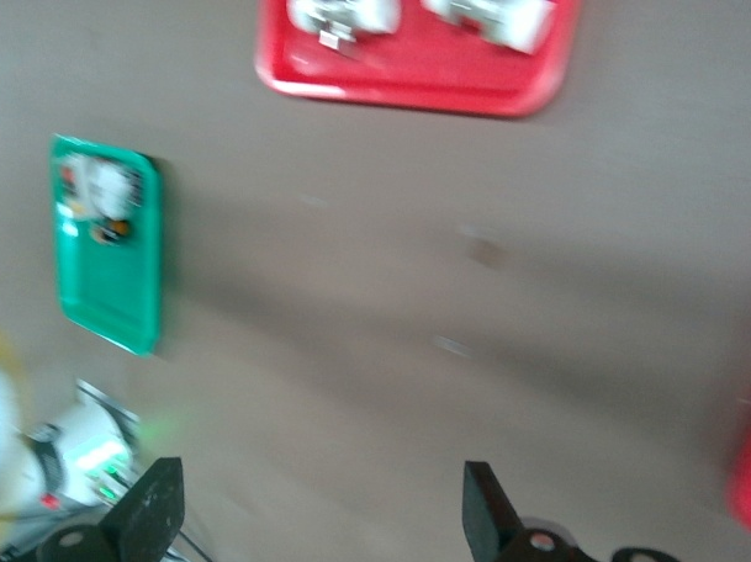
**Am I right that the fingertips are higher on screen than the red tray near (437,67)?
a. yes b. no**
b.

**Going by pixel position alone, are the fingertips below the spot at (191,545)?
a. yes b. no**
b.

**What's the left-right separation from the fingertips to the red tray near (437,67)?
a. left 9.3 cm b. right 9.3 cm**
b.

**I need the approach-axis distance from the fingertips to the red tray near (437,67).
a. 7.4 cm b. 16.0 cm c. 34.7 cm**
c.

